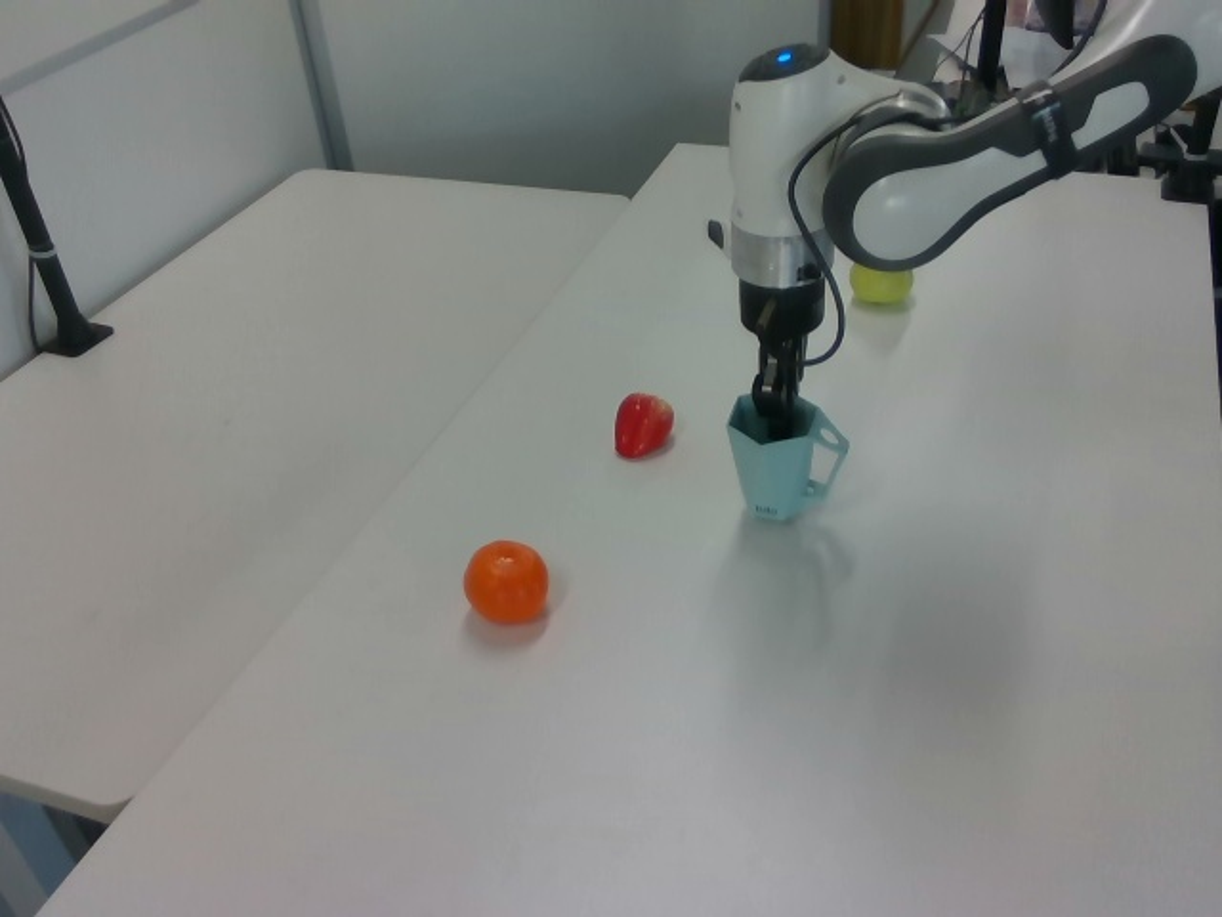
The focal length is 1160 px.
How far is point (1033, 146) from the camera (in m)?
0.797
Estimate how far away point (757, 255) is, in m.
0.959
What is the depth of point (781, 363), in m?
1.018
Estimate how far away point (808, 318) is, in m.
1.000
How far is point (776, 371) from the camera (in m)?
1.023
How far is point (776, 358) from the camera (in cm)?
102.0
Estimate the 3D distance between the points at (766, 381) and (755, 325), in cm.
4.9
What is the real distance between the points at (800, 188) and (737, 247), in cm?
8.0
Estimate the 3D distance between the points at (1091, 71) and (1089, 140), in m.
0.045
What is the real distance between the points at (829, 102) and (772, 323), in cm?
19.4
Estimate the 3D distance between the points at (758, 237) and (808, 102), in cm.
11.6
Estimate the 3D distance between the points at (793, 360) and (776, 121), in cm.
22.9
